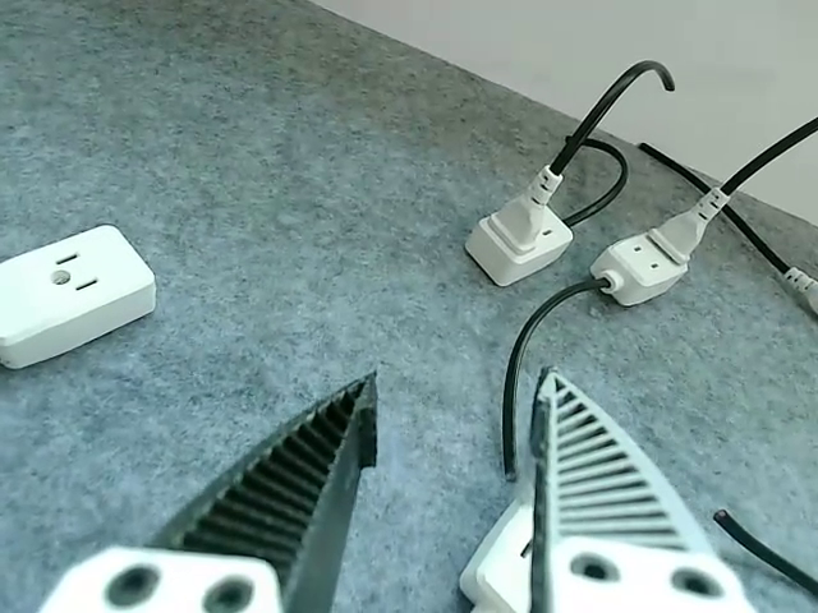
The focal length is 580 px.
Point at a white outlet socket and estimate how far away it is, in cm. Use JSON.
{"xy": [72, 294], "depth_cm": 18.2}
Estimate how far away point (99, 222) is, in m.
0.226
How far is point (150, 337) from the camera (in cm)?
20.2
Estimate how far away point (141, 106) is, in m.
0.273
